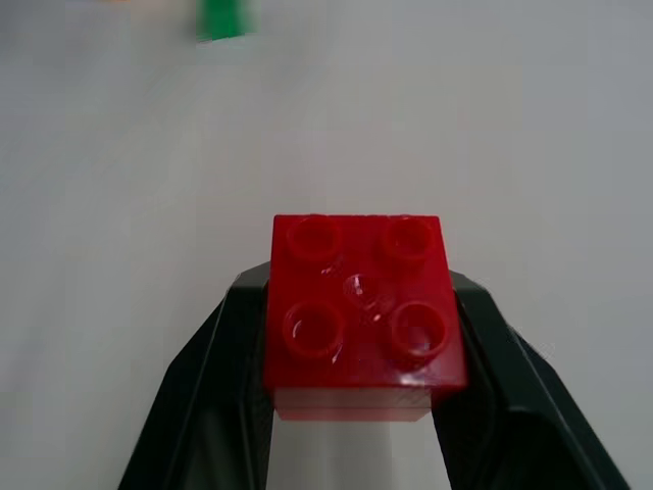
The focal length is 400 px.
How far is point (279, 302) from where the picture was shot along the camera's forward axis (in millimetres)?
68

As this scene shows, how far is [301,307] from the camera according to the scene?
0.213 ft

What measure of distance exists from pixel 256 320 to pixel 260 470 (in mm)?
26

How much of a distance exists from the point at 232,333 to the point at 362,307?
0.072ft

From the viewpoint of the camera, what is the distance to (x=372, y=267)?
0.071 meters

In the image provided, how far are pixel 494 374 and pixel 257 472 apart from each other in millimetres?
41

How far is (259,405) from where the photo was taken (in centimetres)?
6.3

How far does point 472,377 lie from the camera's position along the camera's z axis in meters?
0.062

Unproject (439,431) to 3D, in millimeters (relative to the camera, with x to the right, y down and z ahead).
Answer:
(23, 36, 77)

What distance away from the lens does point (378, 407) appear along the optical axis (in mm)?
76

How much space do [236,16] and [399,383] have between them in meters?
0.273

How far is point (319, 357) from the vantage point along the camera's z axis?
6.2 cm

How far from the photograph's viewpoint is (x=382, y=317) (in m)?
0.067

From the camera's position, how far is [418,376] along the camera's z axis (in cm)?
6.3

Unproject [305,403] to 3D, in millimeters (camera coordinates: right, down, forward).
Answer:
(-3, 29, 73)

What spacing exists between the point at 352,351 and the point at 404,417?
3.0cm

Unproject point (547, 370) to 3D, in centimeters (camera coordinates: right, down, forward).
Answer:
(3.4, 1.9, 6.1)
